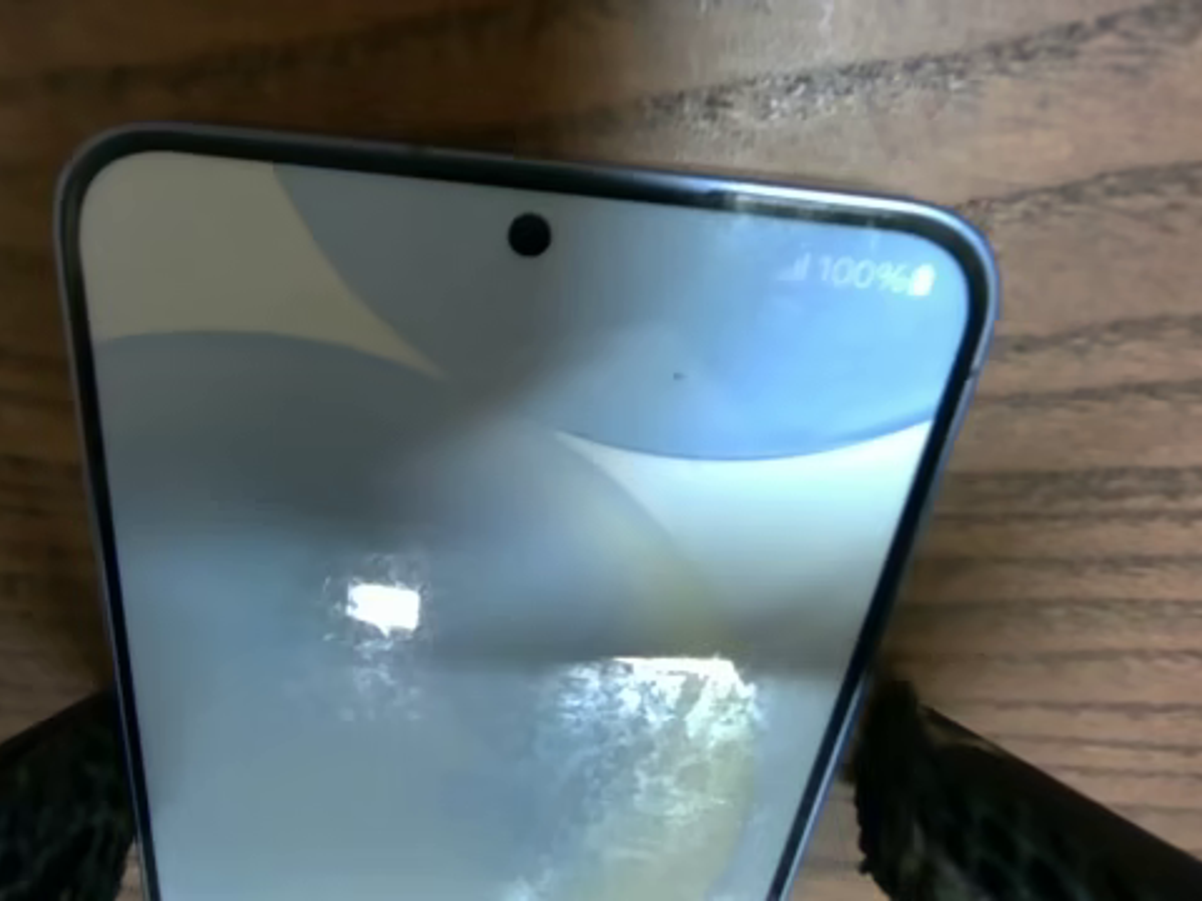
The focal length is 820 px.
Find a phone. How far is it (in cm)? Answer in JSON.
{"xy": [522, 409], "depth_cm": 7.3}
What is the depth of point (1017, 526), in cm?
8.4
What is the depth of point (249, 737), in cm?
8.8
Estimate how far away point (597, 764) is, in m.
0.09
